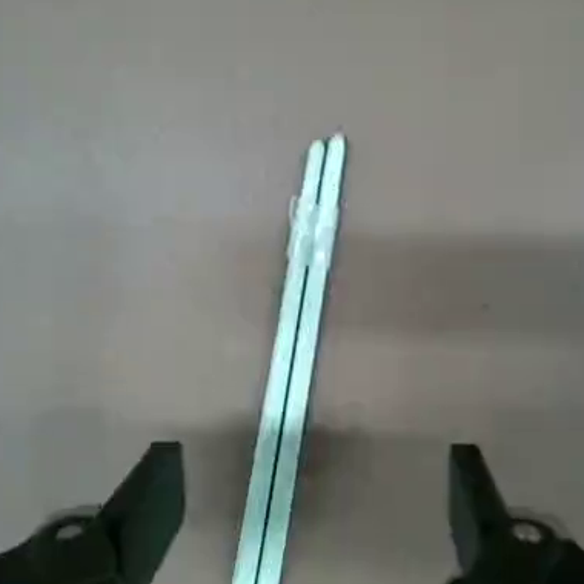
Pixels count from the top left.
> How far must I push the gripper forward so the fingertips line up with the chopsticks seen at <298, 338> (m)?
Something like 0.036 m.
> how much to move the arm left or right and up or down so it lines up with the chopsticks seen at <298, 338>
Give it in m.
I'd say 0.008 m left and 0.025 m up.
